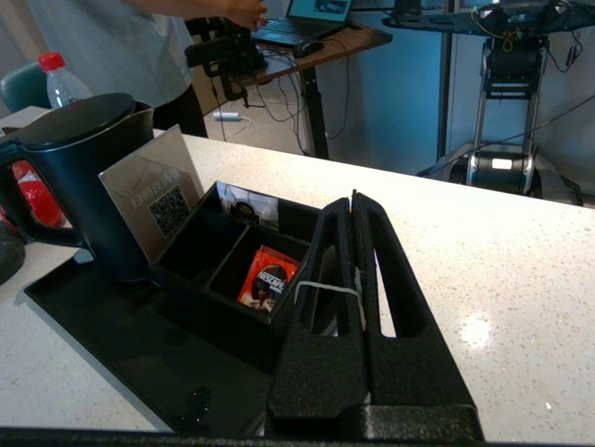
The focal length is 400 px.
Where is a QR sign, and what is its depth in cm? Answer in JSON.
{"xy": [170, 210], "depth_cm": 45.2}
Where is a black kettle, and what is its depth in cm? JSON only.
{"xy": [73, 143], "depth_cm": 37.8}
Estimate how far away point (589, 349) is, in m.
0.34
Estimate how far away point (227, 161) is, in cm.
67.9
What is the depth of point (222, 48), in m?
1.14
